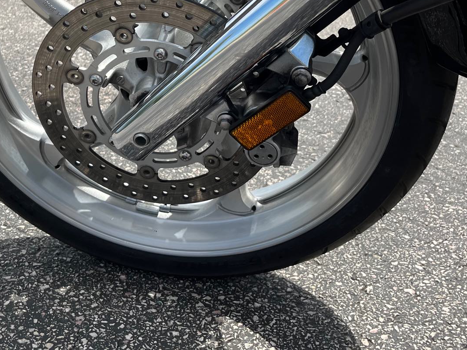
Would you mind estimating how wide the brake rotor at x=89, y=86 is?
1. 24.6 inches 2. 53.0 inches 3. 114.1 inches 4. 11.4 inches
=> 4
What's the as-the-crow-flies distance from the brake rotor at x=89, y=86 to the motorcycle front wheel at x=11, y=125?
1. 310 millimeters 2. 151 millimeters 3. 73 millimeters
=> 2
